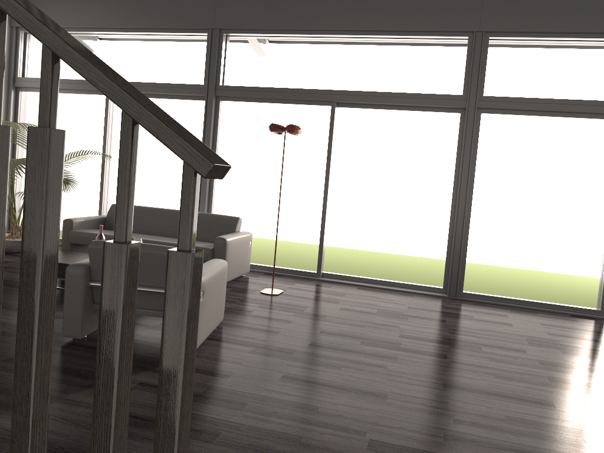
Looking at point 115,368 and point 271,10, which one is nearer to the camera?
point 115,368

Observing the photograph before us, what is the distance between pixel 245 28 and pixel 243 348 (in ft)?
14.4

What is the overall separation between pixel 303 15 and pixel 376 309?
12.0ft

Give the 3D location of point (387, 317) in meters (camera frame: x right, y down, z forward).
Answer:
(0.82, 1.06, 4.97)

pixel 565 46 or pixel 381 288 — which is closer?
pixel 381 288

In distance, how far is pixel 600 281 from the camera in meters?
5.85

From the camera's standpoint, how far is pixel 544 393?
3.39 m

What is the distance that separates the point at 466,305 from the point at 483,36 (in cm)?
302

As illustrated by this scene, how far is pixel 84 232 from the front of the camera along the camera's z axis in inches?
238

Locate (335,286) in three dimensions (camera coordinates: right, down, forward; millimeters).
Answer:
(404, 954, 6223)

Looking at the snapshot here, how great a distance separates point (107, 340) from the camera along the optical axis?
845mm

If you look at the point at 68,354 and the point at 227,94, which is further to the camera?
the point at 227,94

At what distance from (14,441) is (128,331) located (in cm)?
29

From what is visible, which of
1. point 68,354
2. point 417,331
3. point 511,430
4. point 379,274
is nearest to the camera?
point 511,430

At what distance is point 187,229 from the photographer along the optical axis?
81cm

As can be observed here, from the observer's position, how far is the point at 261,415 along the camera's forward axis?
273 cm

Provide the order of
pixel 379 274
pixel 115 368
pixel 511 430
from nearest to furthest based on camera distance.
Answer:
pixel 115 368, pixel 511 430, pixel 379 274

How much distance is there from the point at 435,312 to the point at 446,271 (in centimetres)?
105

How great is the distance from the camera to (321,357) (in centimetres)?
370

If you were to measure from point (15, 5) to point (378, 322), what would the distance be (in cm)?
430

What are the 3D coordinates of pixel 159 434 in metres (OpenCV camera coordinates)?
(-0.22, 0.36, 0.83)

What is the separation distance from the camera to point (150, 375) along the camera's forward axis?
3132mm

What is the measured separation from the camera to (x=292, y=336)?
13.6ft
